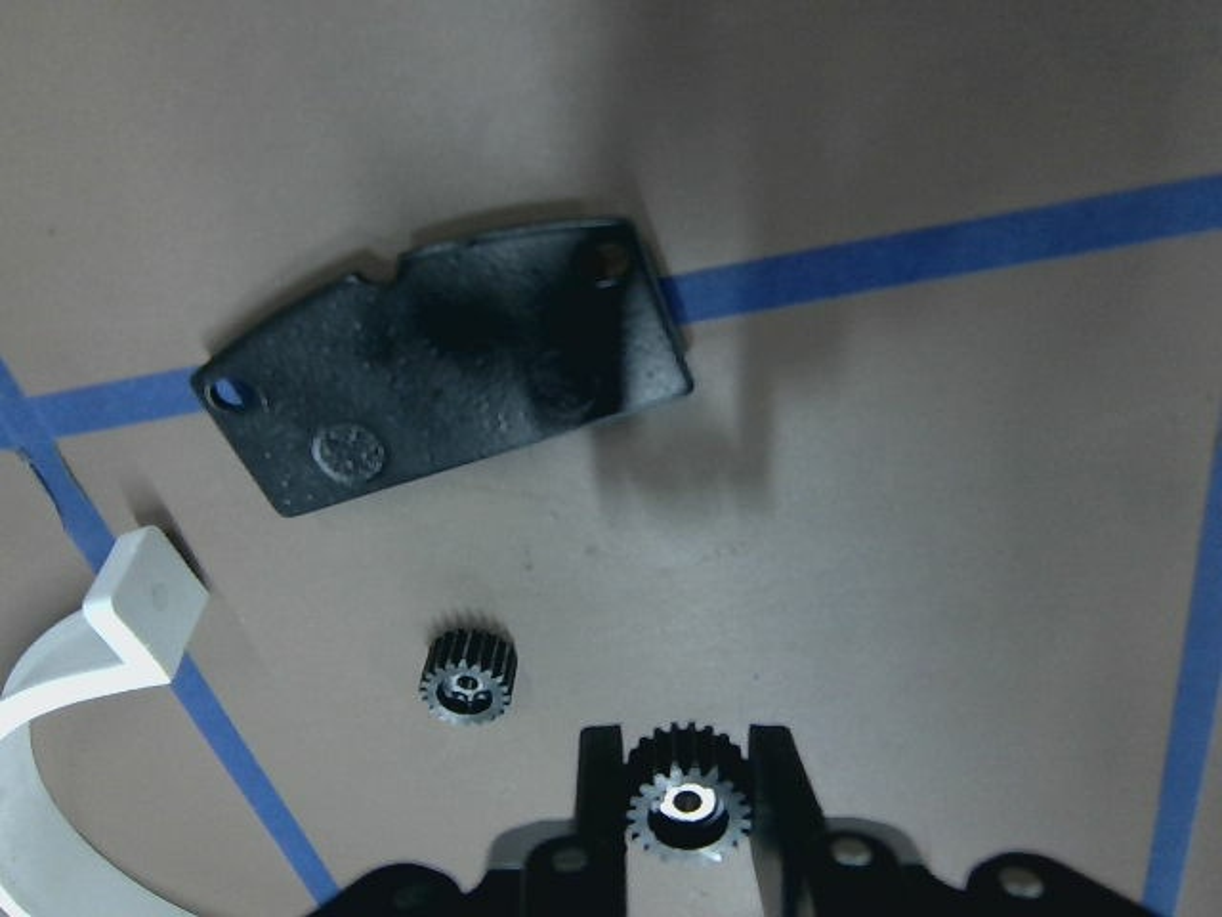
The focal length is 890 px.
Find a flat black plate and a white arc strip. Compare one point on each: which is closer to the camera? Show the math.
Flat black plate: at (451, 363), depth ≈ 16.0 cm
White arc strip: at (96, 650), depth ≈ 19.2 cm
Comparison: 16.0 < 19.2
Closer: flat black plate
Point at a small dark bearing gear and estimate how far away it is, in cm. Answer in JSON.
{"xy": [688, 809], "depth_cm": 12.7}
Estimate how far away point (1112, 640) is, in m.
0.203
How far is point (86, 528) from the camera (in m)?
0.196
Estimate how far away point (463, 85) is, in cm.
14.5
